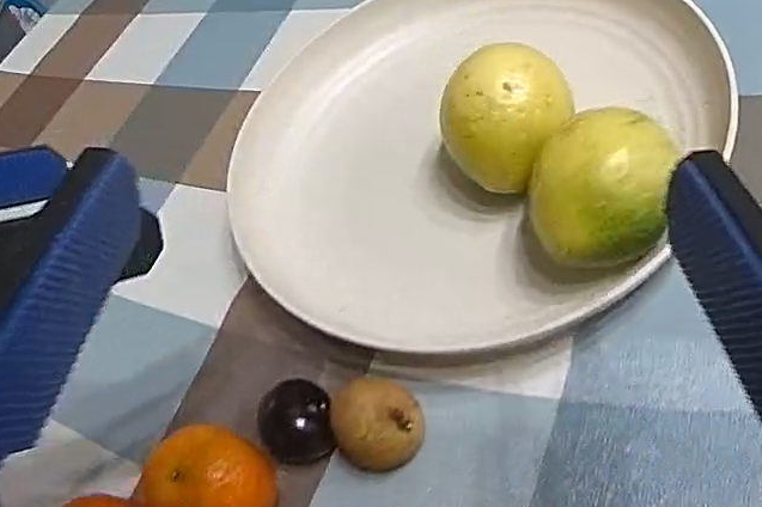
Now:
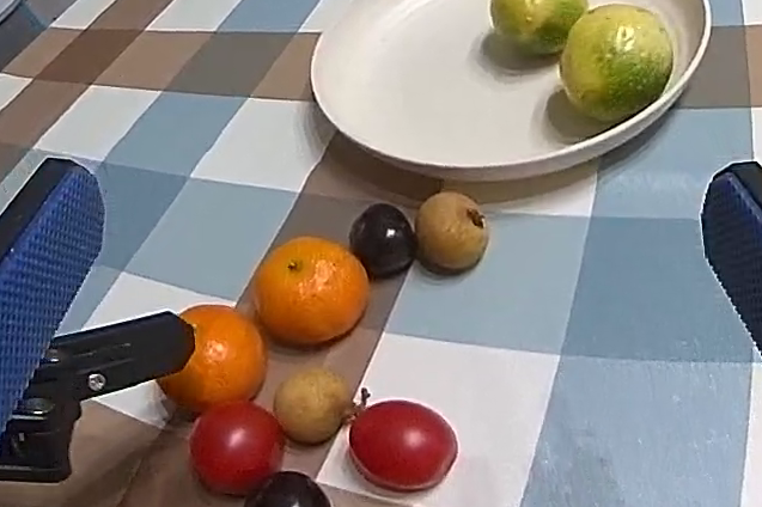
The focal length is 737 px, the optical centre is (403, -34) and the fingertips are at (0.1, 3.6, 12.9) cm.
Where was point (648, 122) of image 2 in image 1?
[642, 278]
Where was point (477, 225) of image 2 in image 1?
[403, 427]
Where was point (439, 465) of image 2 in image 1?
out of view
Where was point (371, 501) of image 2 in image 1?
out of view
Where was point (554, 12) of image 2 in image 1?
[522, 131]
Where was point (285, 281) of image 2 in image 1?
[168, 490]
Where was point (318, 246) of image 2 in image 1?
[214, 441]
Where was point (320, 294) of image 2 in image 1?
[210, 505]
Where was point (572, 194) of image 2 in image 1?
[539, 365]
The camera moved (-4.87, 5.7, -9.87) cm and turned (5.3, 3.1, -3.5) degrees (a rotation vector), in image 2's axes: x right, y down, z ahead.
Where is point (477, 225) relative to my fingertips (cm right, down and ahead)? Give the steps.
Same point in image 1: (403, 427)
Lens distortion: too large to triangulate
Depth ~ 28.1 cm
Right of the camera ~ 3.0 cm
Down from the camera ~ 10.4 cm
From the fingertips = (right, down, depth) - fingertips = (3.0, 10.4, 28.1) - (0.1, 3.6, 12.9) = (2.9, 6.8, 15.2) cm
If I closed now, would that point be between the fingertips? no
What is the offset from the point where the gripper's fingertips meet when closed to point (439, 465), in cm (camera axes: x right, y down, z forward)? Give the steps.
Same point in image 1: out of view, so can't triangulate
Depth ~ 19.8 cm
Right of the camera ~ 1.2 cm
Down from the camera ~ 16.1 cm
From the fingertips = (right, down, depth) - fingertips = (1.2, 16.1, 19.8) - (0.1, 3.6, 12.9) = (1.1, 12.5, 6.9) cm
If I closed now, would that point be between the fingertips? no
